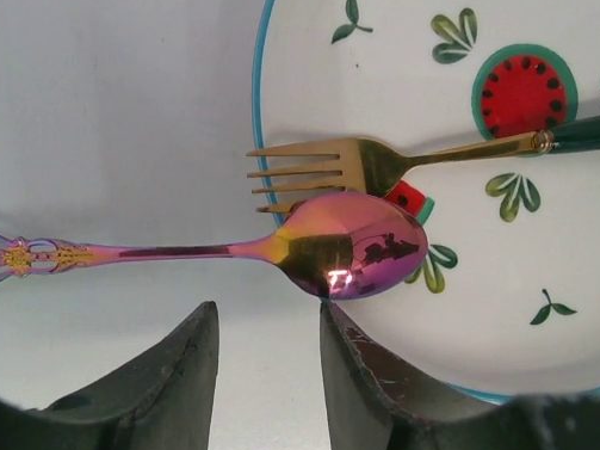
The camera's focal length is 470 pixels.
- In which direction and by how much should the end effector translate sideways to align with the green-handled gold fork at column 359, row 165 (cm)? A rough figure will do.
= right: 3
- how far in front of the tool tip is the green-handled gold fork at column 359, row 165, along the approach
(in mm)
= 47
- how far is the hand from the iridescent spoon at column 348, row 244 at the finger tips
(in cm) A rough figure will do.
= 3
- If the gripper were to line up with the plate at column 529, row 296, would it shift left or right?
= right
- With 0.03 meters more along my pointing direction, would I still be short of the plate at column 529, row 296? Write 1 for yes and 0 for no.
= 0
